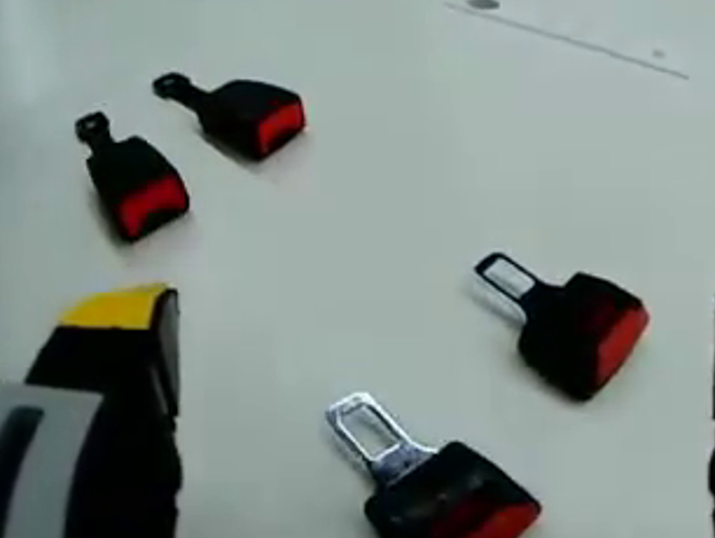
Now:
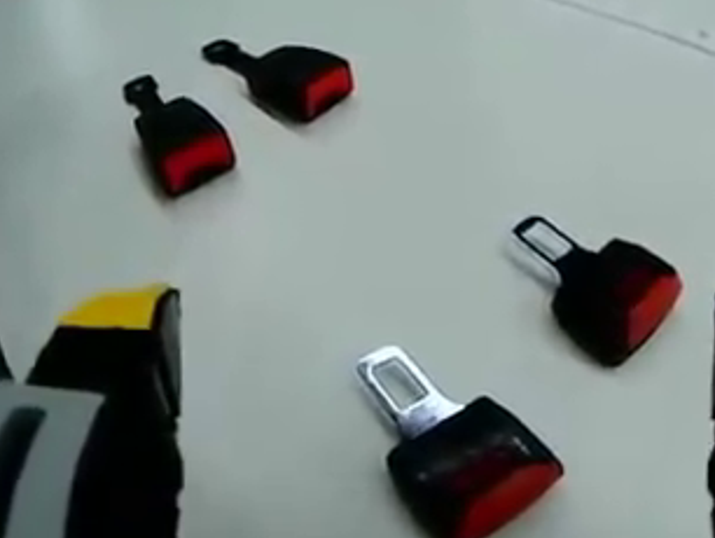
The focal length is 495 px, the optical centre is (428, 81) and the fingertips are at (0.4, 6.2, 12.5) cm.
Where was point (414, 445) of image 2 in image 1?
[390, 492]
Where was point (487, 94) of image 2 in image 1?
[442, 125]
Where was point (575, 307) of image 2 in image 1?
[542, 344]
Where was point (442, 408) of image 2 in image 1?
[415, 453]
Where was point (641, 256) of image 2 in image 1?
[606, 289]
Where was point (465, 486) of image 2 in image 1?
[444, 530]
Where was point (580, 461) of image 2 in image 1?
[556, 499]
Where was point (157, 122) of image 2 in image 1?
[110, 164]
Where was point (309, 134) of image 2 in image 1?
[263, 172]
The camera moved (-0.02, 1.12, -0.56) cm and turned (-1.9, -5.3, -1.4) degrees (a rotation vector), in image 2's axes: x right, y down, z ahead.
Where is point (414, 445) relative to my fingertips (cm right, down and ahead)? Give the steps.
In image 1: (390, 492)
Lens distortion: too large to triangulate
Depth ≈ 13.5 cm
Right of the camera ≈ -0.5 cm
Down from the camera ≈ 12.4 cm
From the fingertips = (right, down, depth) - fingertips = (-0.5, 12.4, 13.5) - (0.4, 6.2, 12.5) = (-0.9, 6.2, 1.0) cm
Between the fingers? no
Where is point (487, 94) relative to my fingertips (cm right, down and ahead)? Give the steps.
In image 1: (442, 125)
Lens distortion: small
Without the rotation = (442, 125) rotated by (1.9, 5.3, 1.4) degrees = (487, 110)
Parallax in y = 110 - 94 = 16 px
Pixels from centre = 110 - 81 = 29 px
Depth = (focal length * move down - pixels from centre * move ahead) / parallax = (495 * 1.12 - 29 * (-0.56)) / 16 = (554.4 - (-16.24)) / 16 = 570.64 / 16 = 35.7 cm
Right of the camera = (x - centre x) * depth / focal length = (487 - 428) * 35.7 / 495 = 4.3 cm
Down from the camera = (y - centre y) * depth / focal length = (94 - 81) * 35.7 / 495 = 0.9 cm
From the fingertips = (right, down, depth) - fingertips = (4.3, 0.9, 35.7) - (0.4, 6.2, 12.5) = (3.9, -5.3, 23.2) cm
Between the fingers? no
